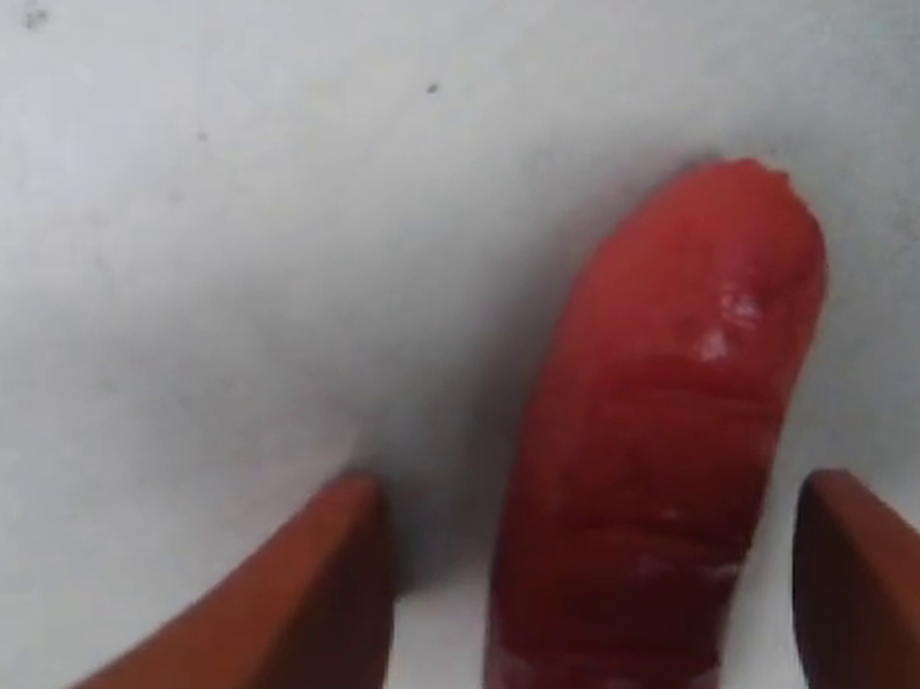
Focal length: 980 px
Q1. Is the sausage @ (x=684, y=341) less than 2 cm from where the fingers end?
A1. No.

